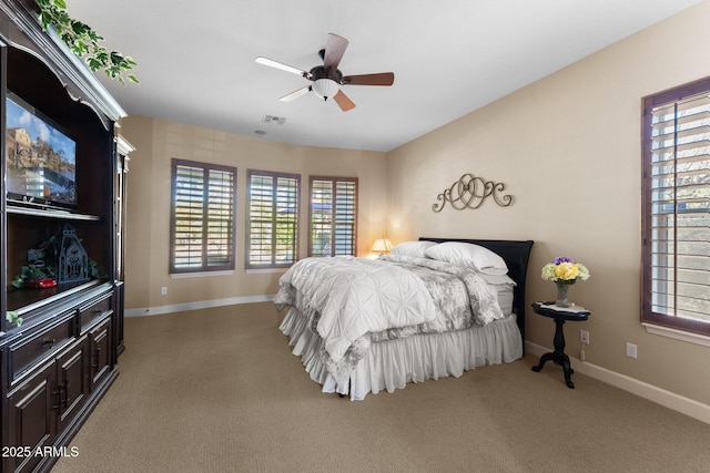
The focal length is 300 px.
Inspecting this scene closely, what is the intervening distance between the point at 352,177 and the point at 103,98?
13.8 ft

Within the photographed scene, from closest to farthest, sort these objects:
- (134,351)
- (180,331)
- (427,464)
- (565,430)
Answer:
1. (427,464)
2. (565,430)
3. (134,351)
4. (180,331)

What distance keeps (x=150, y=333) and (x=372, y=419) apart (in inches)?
123

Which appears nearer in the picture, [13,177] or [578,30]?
[13,177]

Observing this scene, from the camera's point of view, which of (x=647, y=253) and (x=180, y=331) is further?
(x=180, y=331)

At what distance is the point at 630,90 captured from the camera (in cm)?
253

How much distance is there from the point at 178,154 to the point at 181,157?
64mm

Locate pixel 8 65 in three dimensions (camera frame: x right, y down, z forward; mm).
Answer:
(-1947, -959, 1672)

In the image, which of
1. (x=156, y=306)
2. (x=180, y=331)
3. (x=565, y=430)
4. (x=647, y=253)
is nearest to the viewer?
(x=565, y=430)

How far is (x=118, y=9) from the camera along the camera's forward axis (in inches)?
90.0

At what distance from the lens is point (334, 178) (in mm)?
5918

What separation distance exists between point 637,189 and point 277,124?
4401 mm

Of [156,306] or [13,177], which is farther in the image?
[156,306]

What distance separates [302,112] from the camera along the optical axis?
420cm

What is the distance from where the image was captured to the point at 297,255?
5.76 meters

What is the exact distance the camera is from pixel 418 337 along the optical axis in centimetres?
269

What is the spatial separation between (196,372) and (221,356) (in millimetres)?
378

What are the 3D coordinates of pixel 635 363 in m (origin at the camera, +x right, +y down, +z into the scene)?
(2.34, 1.07, 2.49)

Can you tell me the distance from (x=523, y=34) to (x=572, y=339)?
2.84 metres

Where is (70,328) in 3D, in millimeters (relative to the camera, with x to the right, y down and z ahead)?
(-1819, 589, 1903)

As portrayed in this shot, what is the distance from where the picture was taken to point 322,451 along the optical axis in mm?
1807

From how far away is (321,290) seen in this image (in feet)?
8.98

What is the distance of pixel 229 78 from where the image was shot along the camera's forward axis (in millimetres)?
3289
